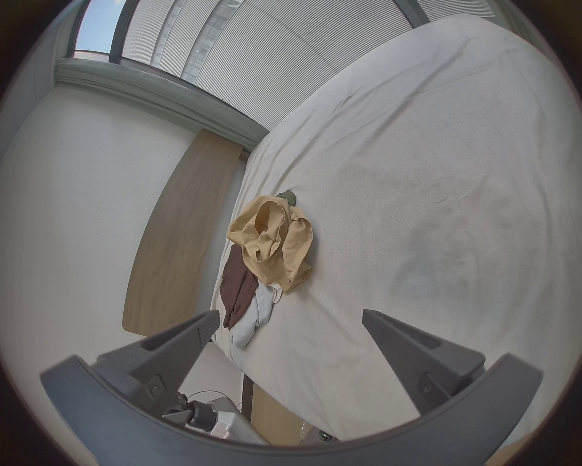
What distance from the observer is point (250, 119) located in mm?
1072

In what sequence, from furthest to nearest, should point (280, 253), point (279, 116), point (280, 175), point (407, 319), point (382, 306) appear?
point (279, 116), point (280, 175), point (280, 253), point (382, 306), point (407, 319)

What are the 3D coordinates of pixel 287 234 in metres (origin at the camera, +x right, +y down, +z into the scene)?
(-0.007, 0.002, 0.382)

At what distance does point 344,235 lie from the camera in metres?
0.328

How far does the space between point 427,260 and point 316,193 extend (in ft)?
1.069

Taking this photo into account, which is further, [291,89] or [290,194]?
[291,89]

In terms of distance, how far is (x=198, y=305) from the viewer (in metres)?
0.780

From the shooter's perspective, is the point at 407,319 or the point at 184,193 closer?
the point at 407,319

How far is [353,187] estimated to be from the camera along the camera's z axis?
34.6 cm

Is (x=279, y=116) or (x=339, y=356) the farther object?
(x=279, y=116)

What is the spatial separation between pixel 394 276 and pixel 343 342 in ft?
0.494

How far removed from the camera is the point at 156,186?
80.6 centimetres

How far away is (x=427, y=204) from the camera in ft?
0.686

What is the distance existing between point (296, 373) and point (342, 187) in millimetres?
460

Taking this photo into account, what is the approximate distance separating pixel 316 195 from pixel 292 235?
148 millimetres

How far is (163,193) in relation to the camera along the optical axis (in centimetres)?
79.6

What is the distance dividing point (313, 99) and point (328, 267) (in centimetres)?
92.8

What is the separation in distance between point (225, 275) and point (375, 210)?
0.605 metres

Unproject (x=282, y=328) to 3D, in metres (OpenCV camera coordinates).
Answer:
(-0.022, 0.247, 0.373)

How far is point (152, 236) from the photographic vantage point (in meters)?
0.712

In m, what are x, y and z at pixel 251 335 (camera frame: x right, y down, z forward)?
(-0.122, 0.320, 0.433)

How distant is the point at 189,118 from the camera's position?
3.031ft

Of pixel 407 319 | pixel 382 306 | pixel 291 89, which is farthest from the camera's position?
pixel 291 89
